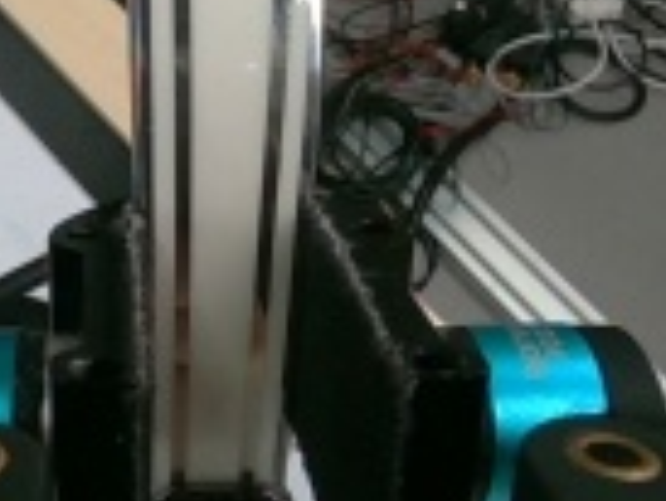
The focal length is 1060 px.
The z-distance from the camera to the point at <104, 411> is 8 centimetres.
The estimated depth of the point at <435, 425> from the camera is 8 centimetres.
Between the point at <449, 352> and the point at <391, 31>, the greater distance from the camera belongs to the point at <391, 31>.
Taking depth into account, the point at <449, 352> and the point at <610, 119> are 136 centimetres apart.
When the point at <430, 357> and the point at <610, 119> are compared by camera distance, the farther is the point at <610, 119>.
